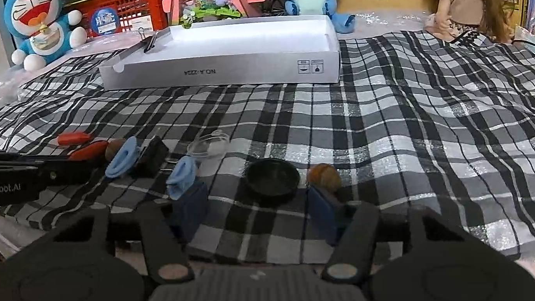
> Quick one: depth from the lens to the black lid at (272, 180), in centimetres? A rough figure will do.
18 centimetres
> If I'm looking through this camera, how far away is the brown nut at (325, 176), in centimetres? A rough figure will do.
17 centimetres
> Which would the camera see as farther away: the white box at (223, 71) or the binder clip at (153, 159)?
The white box
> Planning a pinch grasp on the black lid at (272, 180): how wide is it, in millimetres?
34 millimetres
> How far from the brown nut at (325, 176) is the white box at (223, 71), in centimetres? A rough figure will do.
18 centimetres
